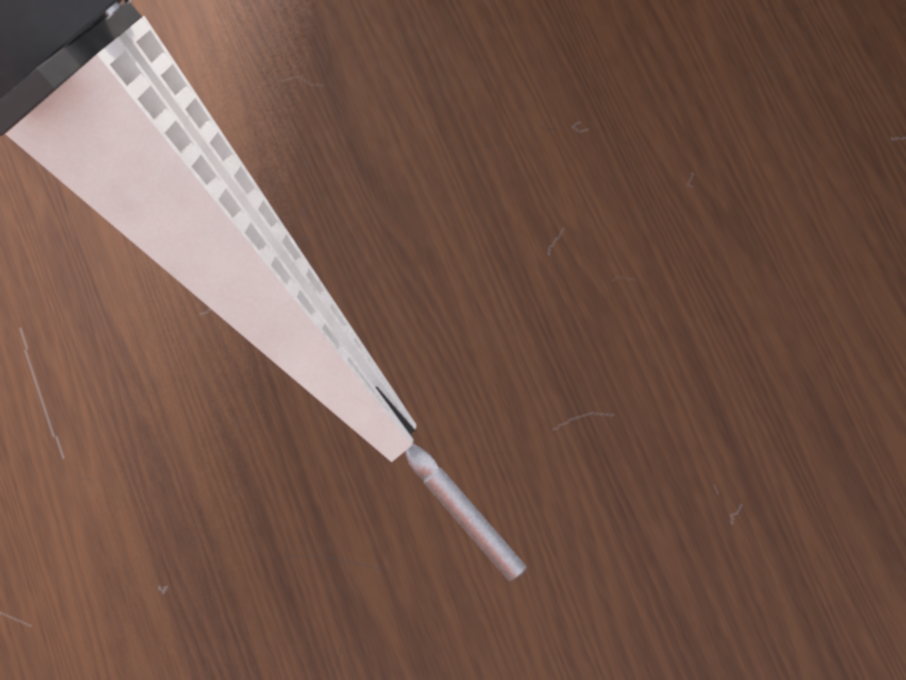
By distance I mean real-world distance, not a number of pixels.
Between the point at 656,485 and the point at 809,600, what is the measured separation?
0.196 feet

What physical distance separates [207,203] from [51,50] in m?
0.048

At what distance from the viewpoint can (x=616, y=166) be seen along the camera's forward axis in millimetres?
967

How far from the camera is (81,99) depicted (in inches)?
25.28

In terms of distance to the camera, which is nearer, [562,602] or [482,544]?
[482,544]

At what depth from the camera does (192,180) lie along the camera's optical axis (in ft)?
2.140

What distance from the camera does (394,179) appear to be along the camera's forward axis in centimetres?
96.4

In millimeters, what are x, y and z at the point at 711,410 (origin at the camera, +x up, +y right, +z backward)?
(-22, 81, -915)

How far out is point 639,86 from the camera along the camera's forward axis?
3.231 ft

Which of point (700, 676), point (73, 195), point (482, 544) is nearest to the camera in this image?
point (482, 544)

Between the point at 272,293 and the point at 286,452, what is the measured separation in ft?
0.810

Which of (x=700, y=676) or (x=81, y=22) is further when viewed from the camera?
(x=700, y=676)

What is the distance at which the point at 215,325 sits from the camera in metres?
0.933

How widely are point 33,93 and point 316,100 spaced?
374 millimetres

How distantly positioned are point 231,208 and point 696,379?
0.282m

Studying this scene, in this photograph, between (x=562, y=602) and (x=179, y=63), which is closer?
(x=562, y=602)

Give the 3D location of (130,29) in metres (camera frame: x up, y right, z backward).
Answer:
(0.073, -0.076, -0.687)

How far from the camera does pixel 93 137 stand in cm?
64.6

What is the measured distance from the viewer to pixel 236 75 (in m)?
0.988

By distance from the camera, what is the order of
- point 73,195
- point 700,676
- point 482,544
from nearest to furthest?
point 482,544
point 700,676
point 73,195

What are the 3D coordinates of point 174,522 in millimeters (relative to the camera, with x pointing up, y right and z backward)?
(-56, -86, -894)

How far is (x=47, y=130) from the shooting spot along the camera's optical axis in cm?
64.4

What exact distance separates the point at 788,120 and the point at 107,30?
1.130 feet
